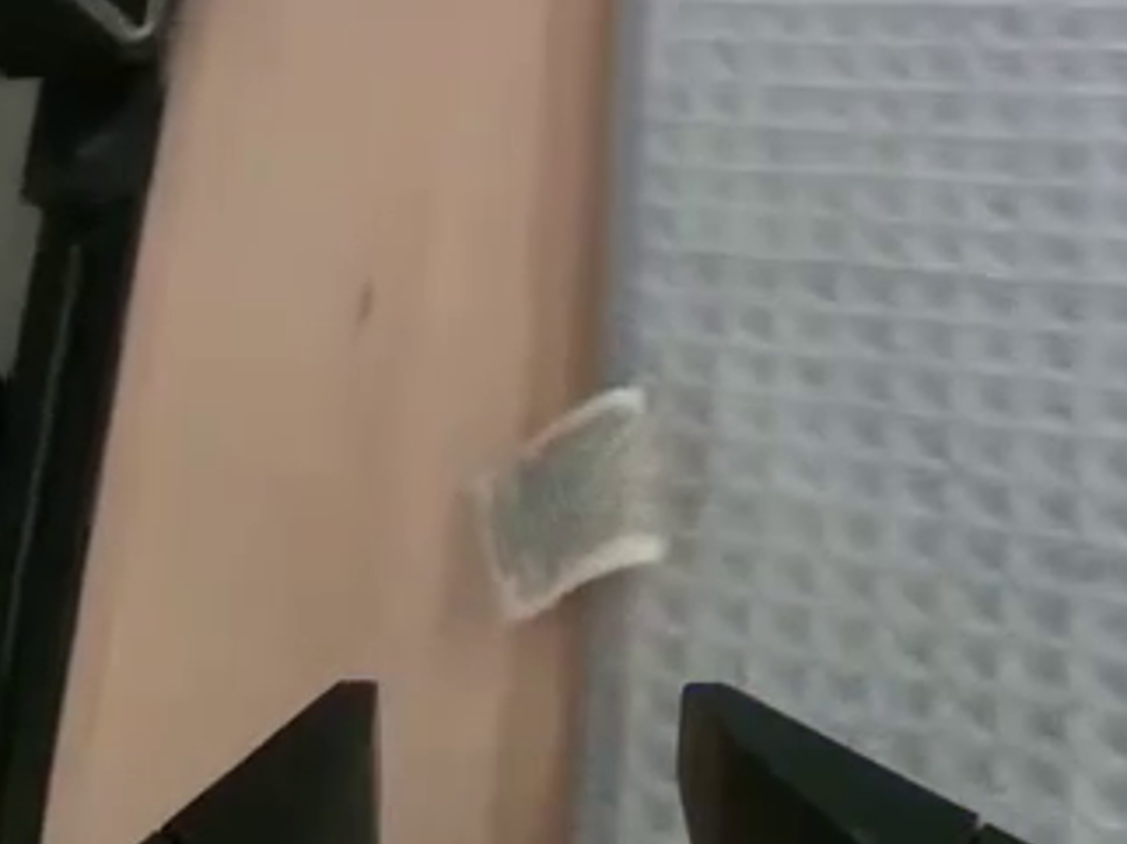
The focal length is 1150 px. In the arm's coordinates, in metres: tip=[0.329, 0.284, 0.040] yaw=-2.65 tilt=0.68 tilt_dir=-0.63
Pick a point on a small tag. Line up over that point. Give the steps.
Small tag: pixel (568, 513)
Where the gripper would land: (644, 755)
Gap right in the image: about -0.008 m
Gap up in the image: about 0.034 m
Image right, in the arm's axes = (cos(yaw), sin(yaw)) = (cos(-2.65), sin(-2.65)) = (-0.882, -0.472)
Image up, in the arm's axes = (-sin(yaw), cos(yaw)) = (0.472, -0.882)
Move = gap right * image right + gap up * image up = -0.008 * (-0.882, -0.472) + 0.034 * (0.472, -0.882) = (0.023, -0.026) m
Target = tip + move = (0.329, 0.284) + (0.023, -0.026) = (0.352, 0.258) m
Length of the move = sqrt(0.023^2 + (-0.026)^2) = 0.035 m
Lined up already (within 0.02 m)? 0.035 >= 0.02, so no
